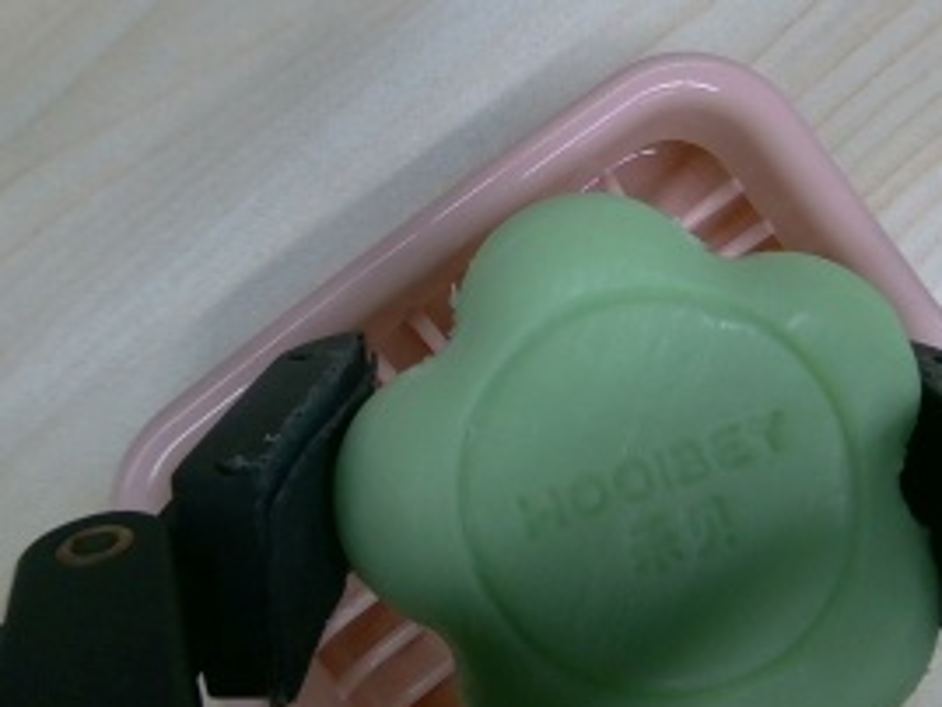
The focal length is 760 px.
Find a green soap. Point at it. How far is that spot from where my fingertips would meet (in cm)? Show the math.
Where the fingertips would meet: at (611, 386), depth ≈ 11.4 cm
Green soap: at (621, 509), depth ≈ 7.3 cm
Ahead = object depth − fingertip depth = 7.3 − 11.4 = -4.1 cm
Right of the fingertips ≈ -0.2 cm
Down from the fingertips ≈ 0.9 cm
Distance = √(ahead² + right² + down²) = √((-4.1)² + (-0.2)² + 0.9²) = 4.2 cm
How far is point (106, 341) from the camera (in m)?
0.139
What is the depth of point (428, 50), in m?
0.143
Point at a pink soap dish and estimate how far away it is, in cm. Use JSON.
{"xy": [688, 138], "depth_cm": 12.7}
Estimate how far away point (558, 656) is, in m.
0.074
